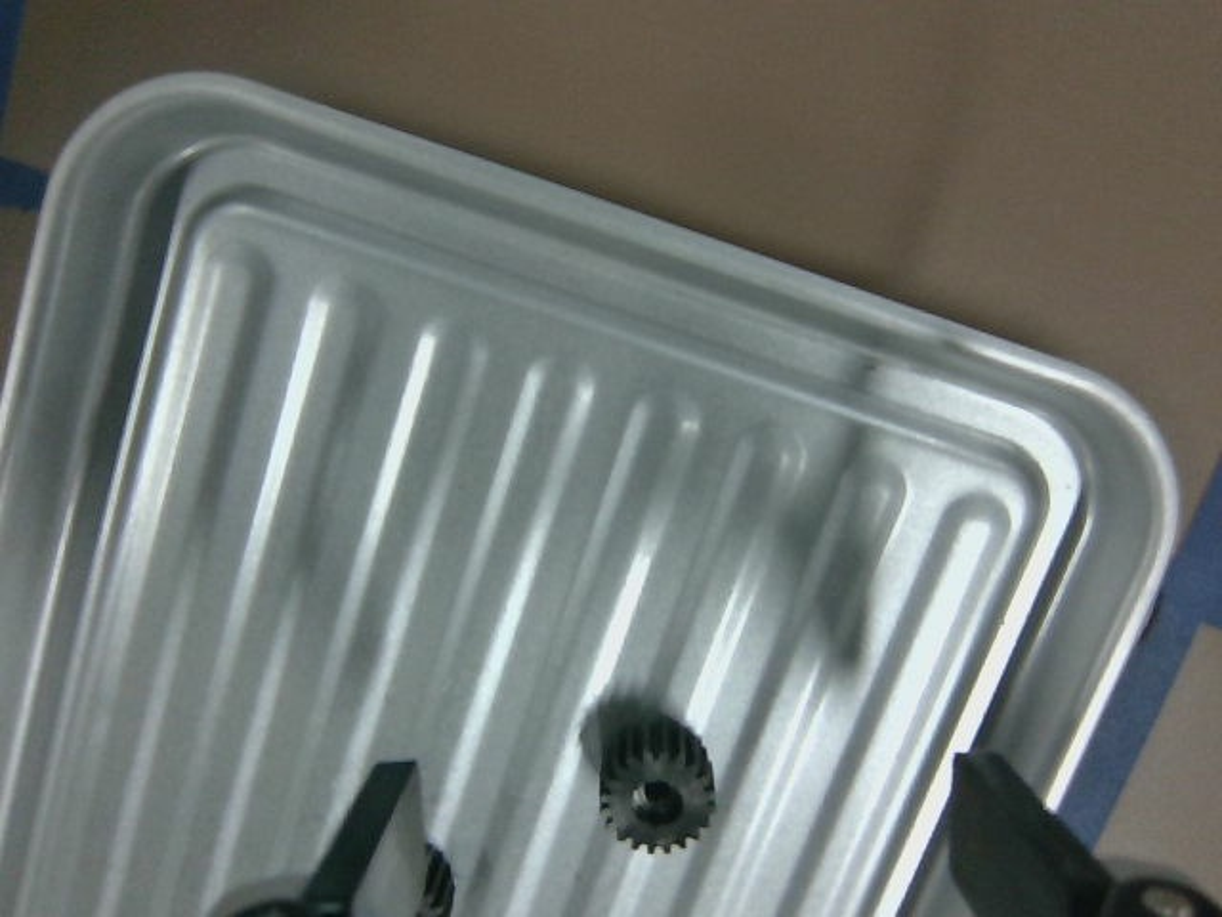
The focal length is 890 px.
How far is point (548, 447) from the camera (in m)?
0.17
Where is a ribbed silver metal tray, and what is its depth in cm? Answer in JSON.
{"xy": [422, 453], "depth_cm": 16.6}
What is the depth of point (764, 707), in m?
0.17
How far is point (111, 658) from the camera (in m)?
0.17
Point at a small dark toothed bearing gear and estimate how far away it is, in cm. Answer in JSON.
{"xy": [655, 782], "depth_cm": 16.4}
